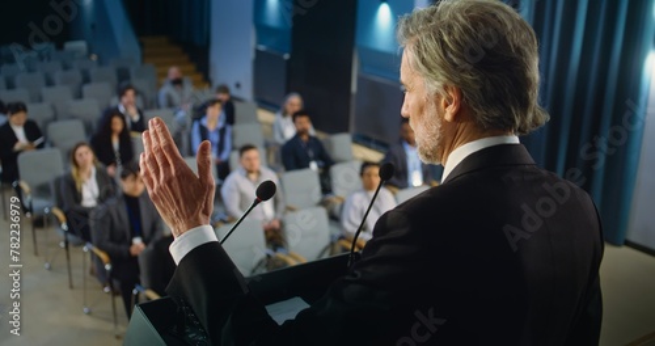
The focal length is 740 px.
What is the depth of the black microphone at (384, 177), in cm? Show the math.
Opposite edges: (389, 163), (351, 265)
Actual size across the line of sight ≈ 23.6 cm
Size in the image = sqrt((389 - 351)^2 + (265 - 163)^2) = 109 px
Depth = focal length * actual size / size in the image = 740 * 23.6 / 109 = 160.2 cm
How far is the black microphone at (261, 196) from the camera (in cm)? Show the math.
Opposite edges: (220, 240), (276, 187)
Actual size across the line of sight ≈ 15.2 cm
Size in the image = sqrt((276 - 220)^2 + (240 - 187)^2) = 77 px
Depth = focal length * actual size / size in the image = 740 * 15.2 / 77 = 146.1 cm
